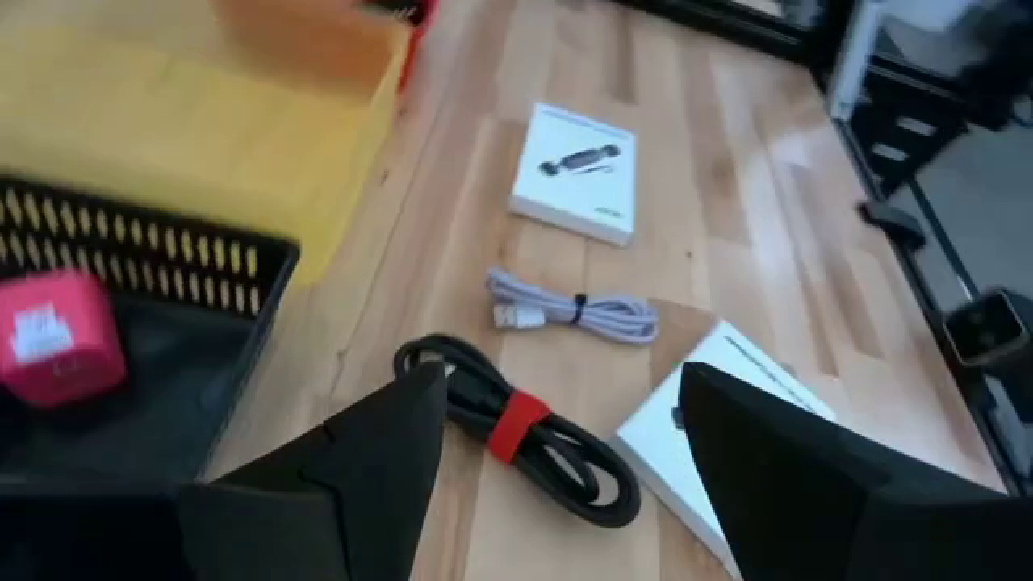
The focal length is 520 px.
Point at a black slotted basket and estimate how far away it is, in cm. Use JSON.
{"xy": [196, 275], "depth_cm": 23.5}
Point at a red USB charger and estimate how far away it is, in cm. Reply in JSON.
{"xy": [62, 362], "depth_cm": 19.4}
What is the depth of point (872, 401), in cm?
33.2
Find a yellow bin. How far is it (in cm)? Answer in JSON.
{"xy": [158, 120], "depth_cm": 32.0}
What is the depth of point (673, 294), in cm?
34.4
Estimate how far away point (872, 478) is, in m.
0.06
